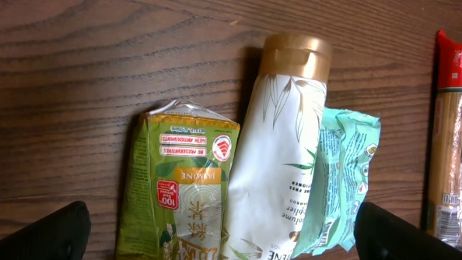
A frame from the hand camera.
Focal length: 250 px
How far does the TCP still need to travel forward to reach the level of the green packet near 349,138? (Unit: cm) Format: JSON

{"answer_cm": 11.0}

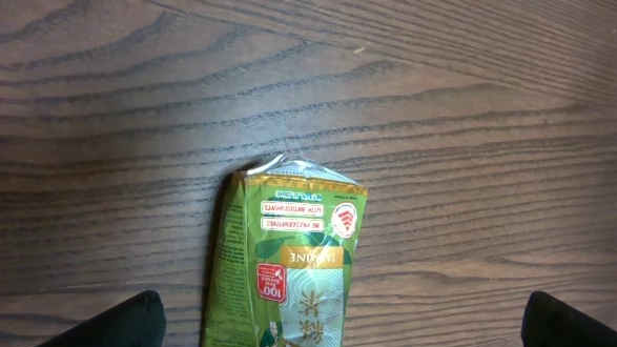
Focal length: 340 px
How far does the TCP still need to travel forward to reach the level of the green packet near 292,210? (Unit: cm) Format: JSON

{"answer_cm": 4.3}

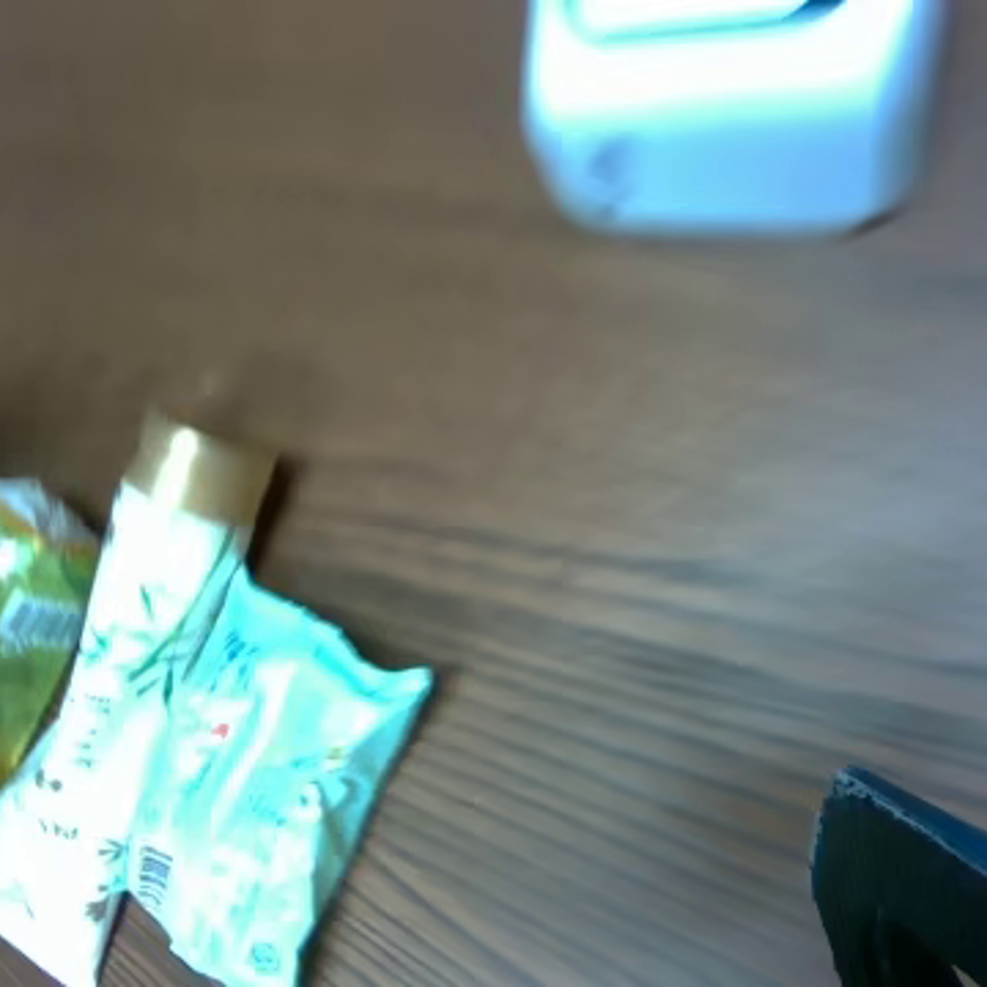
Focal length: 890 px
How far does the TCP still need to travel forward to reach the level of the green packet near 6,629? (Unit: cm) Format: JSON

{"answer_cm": 20.4}

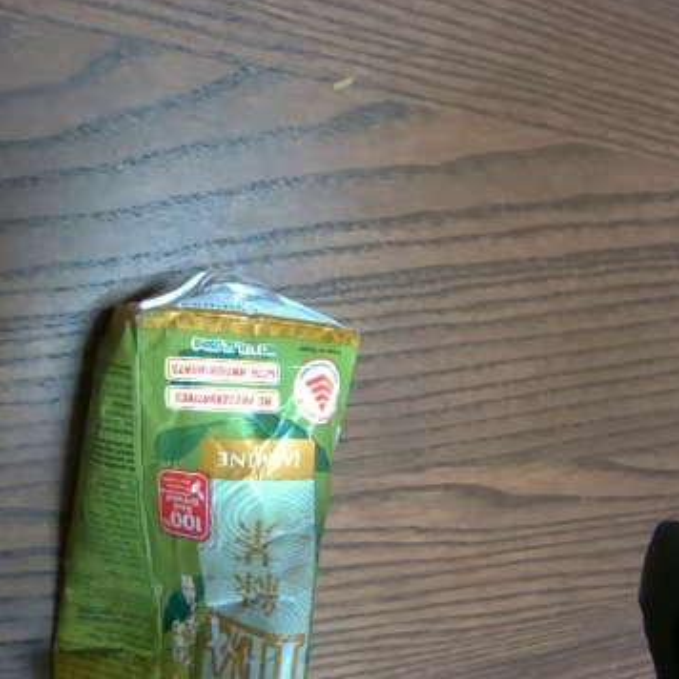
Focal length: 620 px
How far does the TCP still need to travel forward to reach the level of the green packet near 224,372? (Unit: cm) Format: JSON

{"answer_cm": 4.4}

